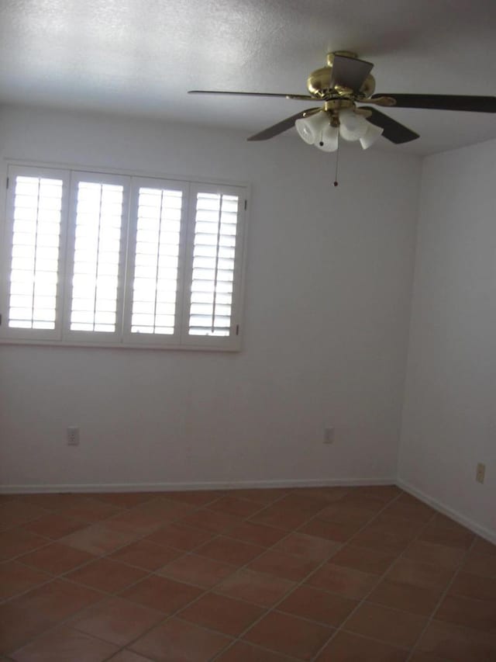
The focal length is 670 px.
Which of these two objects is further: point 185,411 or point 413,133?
point 185,411

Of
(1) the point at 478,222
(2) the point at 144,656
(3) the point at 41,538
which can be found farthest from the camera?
(1) the point at 478,222

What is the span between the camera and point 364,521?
4.24 meters

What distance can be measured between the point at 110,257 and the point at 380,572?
2502 millimetres

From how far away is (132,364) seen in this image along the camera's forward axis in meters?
4.44

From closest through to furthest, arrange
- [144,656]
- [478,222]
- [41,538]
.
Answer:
[144,656], [41,538], [478,222]

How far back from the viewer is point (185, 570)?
336 centimetres

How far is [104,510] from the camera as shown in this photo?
4129mm

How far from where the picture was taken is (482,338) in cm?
416

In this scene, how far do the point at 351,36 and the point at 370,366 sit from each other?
8.88ft

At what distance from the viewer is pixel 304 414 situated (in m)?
4.80

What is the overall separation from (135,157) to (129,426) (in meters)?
1.77

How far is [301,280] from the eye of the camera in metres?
4.73

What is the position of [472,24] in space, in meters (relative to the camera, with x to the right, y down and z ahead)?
(0.84, -1.15, 2.50)

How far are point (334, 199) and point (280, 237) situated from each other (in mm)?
484

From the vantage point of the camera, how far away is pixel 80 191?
425 cm

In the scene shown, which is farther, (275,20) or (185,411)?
(185,411)

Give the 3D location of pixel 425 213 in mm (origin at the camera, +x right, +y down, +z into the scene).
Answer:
(1299, -860, 4863)

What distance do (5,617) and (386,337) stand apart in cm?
319

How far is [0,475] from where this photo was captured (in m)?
4.27

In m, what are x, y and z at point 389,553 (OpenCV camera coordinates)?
(0.79, 1.25, 3.74)

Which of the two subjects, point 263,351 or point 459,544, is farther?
point 263,351

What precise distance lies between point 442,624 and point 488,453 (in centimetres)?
137
